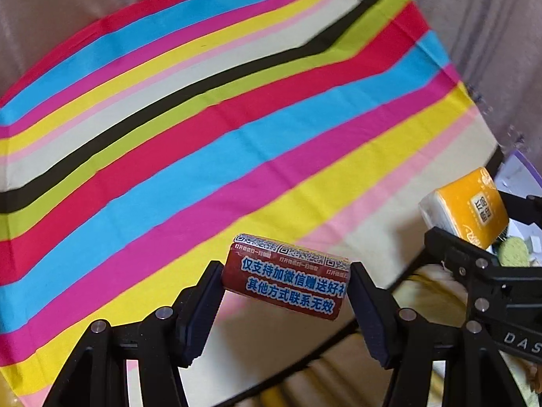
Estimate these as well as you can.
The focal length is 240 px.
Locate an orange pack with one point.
(467, 213)

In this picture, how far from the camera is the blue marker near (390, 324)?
No blue marker in view, so I can't say.

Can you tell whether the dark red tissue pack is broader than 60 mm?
No.

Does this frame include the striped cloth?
Yes.

